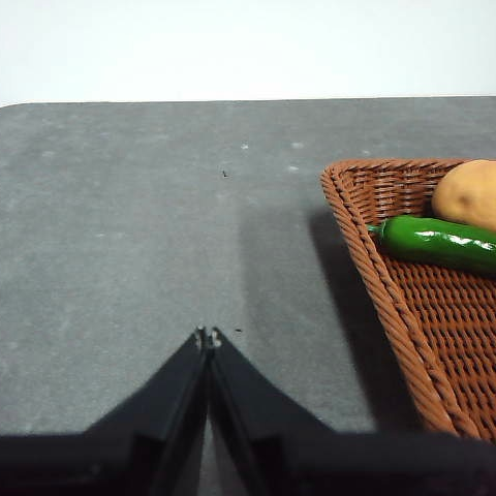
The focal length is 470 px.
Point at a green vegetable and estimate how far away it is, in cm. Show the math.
Position in the image: (423, 240)
Edge pixels: (447, 266), (456, 223)
Apparent size = sqrt((456 - 447)^2 + (266 - 223)^2) = 44 px
Real size ≈ 3.1 cm
Depth = focal length * real size / apparent size = 470 * 3.1 / 44 = 33.1 cm
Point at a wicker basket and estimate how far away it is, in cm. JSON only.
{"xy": [458, 326], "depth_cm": 29.5}
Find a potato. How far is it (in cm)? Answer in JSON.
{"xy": [483, 193], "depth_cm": 32.9}
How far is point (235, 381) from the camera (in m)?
0.097
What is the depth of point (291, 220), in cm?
43.0
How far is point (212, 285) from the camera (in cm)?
35.0
